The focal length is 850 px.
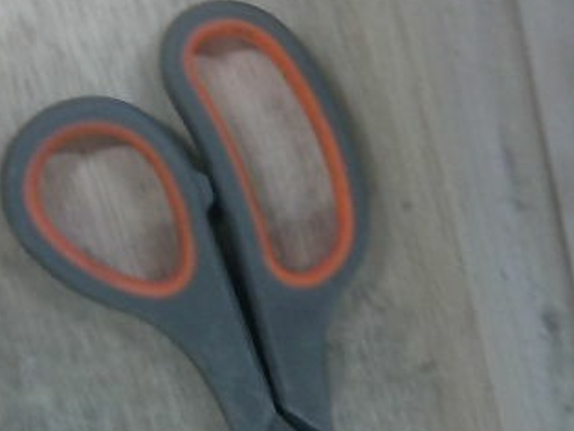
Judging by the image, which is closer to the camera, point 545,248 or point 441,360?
point 545,248

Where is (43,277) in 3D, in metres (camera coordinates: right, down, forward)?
(-0.058, 0.015, 0.208)

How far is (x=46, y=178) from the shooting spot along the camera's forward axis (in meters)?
0.206

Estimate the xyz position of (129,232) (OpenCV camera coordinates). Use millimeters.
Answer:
(-38, 4, 209)

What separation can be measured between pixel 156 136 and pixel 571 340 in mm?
110

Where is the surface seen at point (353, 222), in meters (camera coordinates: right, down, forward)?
(0.016, 0.002, 0.211)

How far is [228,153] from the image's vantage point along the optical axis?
0.678ft

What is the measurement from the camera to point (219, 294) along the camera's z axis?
209 millimetres

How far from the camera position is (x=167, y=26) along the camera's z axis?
0.207 m

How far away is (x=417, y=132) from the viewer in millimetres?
216

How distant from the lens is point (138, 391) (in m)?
0.211

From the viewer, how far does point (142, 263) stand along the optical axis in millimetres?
210

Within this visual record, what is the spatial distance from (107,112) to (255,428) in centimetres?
8.5

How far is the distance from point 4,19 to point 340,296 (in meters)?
0.102

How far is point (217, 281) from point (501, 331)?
0.075m

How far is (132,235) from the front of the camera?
0.209m

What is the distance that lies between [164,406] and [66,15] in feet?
0.315

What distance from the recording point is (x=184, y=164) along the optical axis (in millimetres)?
206
